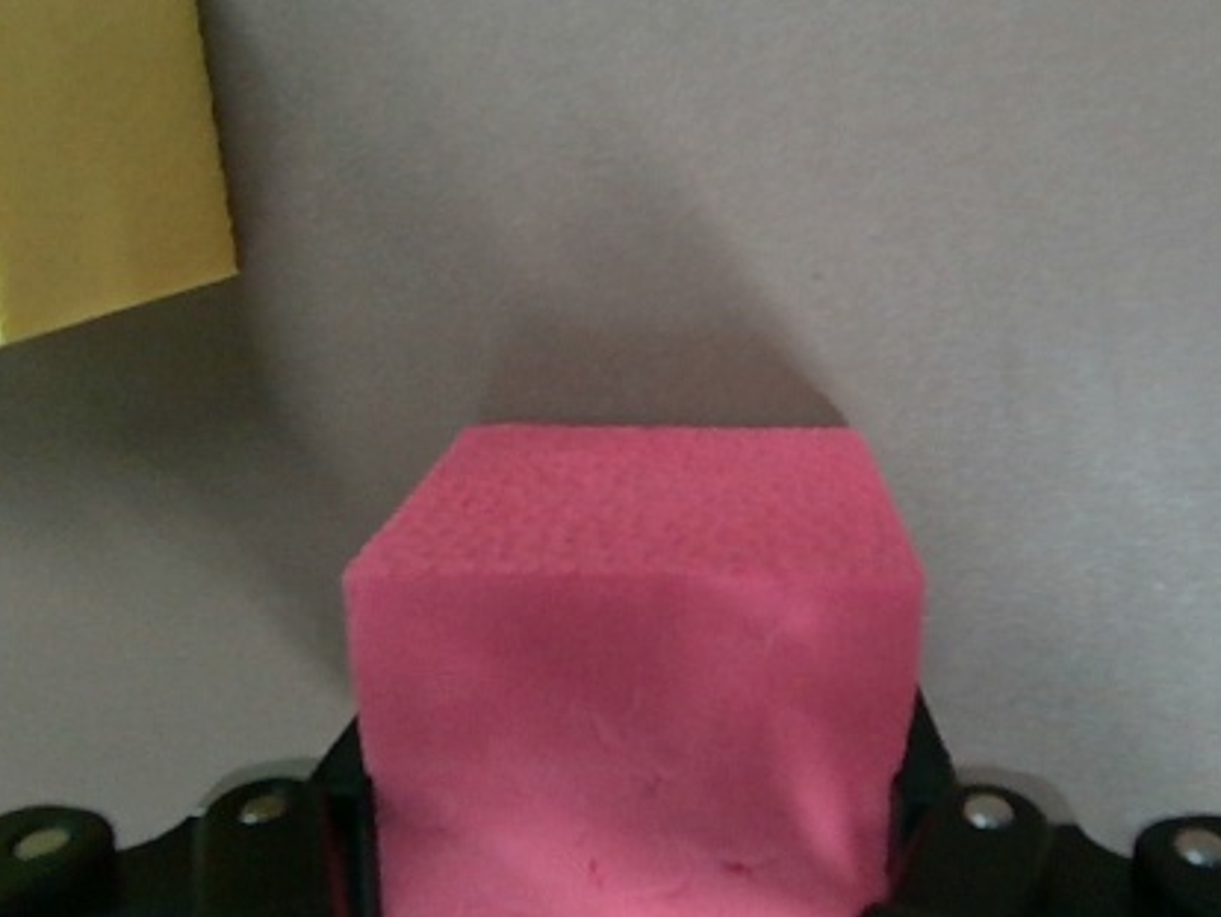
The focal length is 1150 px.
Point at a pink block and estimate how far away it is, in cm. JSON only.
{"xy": [635, 641], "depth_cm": 11.8}
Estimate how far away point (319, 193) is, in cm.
16.9
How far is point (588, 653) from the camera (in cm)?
11.8
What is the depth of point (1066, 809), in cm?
18.7
